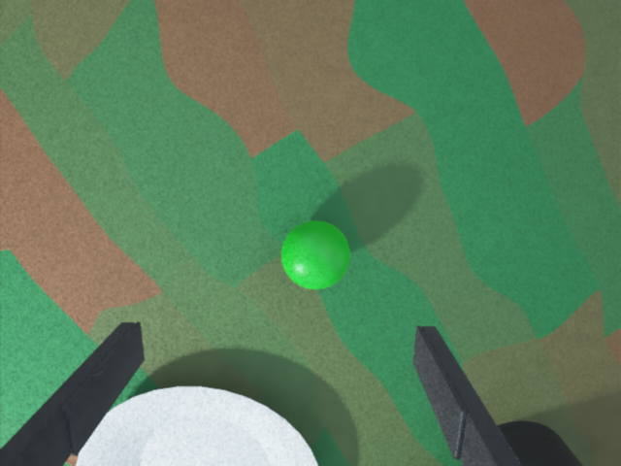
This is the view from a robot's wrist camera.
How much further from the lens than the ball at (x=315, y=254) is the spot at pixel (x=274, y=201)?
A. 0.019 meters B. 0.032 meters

B

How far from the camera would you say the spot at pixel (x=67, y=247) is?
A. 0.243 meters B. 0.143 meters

A

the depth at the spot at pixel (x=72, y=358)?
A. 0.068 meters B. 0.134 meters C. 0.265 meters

C

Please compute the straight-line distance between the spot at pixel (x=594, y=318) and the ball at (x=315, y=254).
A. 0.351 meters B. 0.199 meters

B

